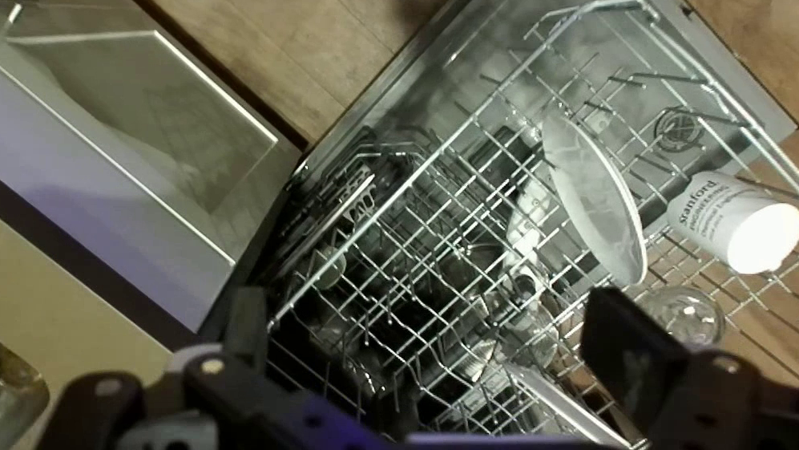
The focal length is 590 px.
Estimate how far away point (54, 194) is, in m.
0.543
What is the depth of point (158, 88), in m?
0.943
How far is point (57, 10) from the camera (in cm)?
90.5
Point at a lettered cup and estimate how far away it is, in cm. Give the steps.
Pixel: (708, 204)
Edges: (711, 253), (757, 188)
Size in the image = sqrt((757 - 711)^2 + (253 - 188)^2) = 80 px
Actual size ≈ 7.8 cm
Depth = focal length * actual size / size in the image = 590 * 7.8 / 80 = 57.5 cm
